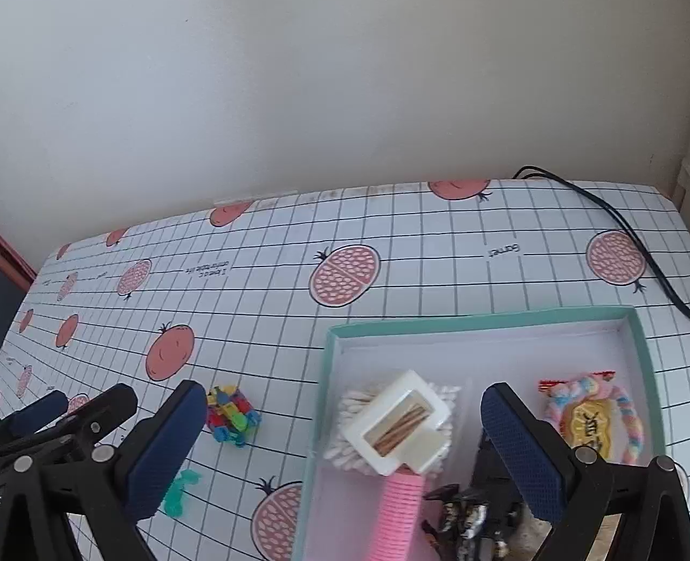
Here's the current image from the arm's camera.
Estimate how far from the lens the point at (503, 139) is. Depth: 35.3 cm.
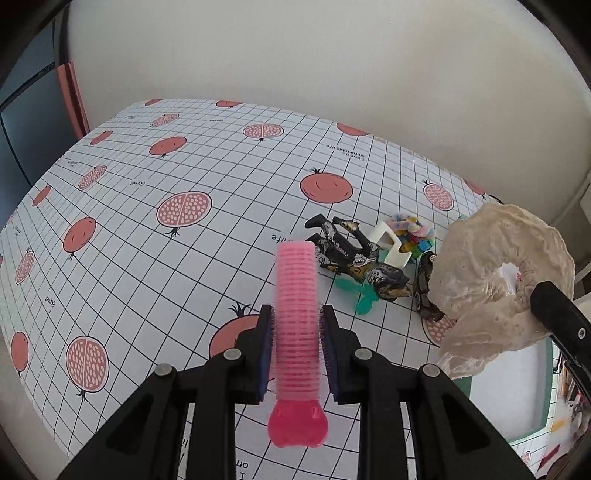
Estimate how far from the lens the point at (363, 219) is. Depth: 26.4 cm.
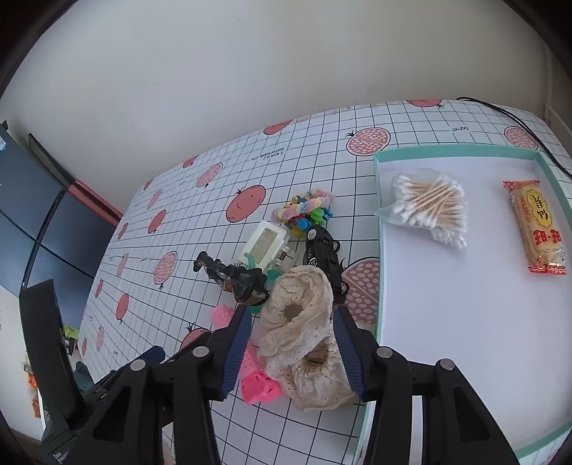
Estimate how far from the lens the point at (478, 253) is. Depth: 13.9 cm.
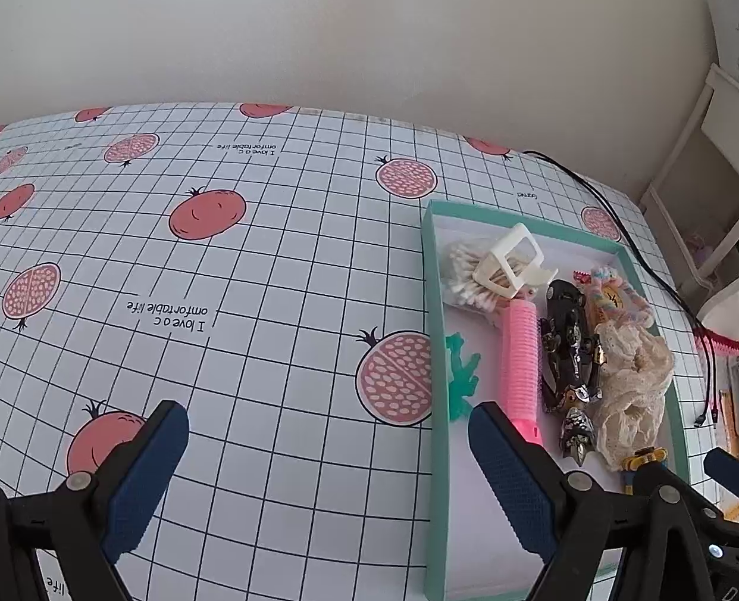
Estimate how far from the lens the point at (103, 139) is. Depth: 35.0 cm.
